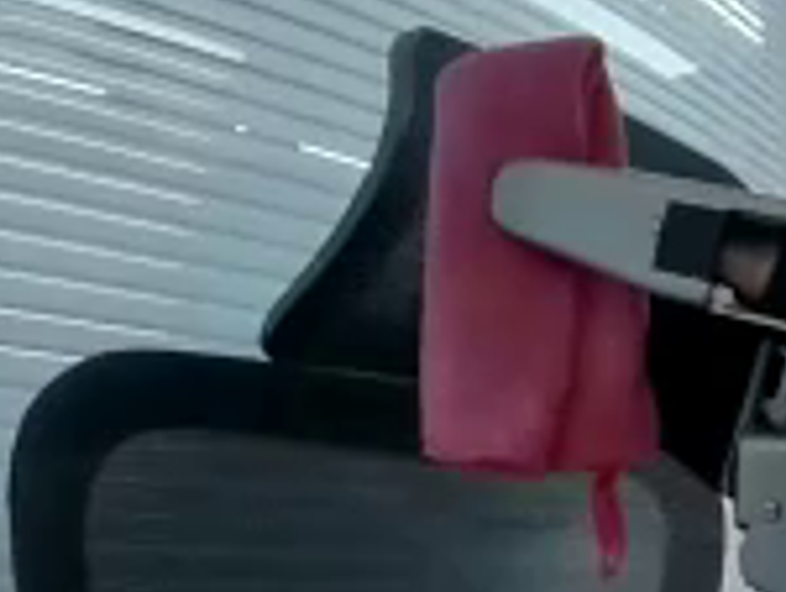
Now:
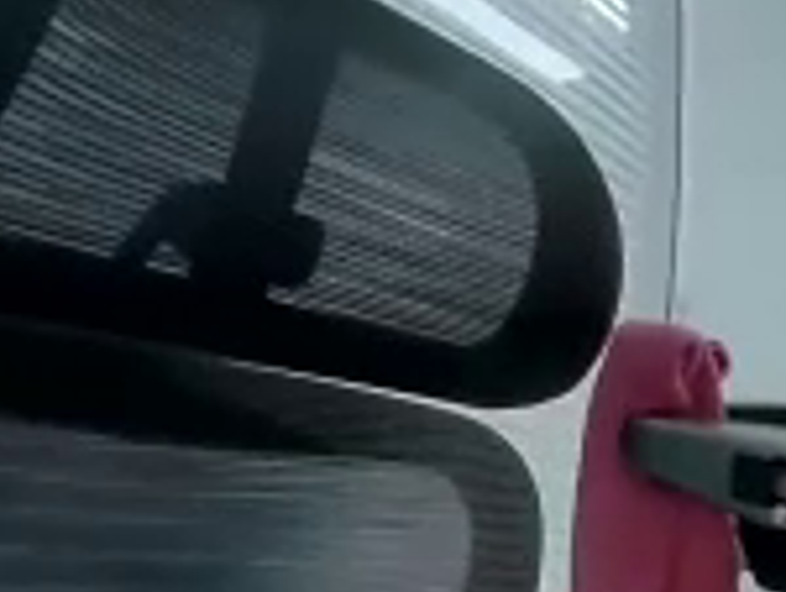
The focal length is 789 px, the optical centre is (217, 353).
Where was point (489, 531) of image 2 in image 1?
[677, 513]
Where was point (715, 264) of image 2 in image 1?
out of view
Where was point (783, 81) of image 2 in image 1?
out of view
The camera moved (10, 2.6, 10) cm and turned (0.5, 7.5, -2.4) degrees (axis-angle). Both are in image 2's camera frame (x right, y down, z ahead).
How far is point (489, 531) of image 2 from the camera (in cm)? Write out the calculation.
In image 1: (677, 513)
Lens distortion: too large to triangulate
Depth ≈ 47.4 cm
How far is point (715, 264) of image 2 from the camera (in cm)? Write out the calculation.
In image 1: out of view, so can't triangulate
Depth ≈ 84.7 cm
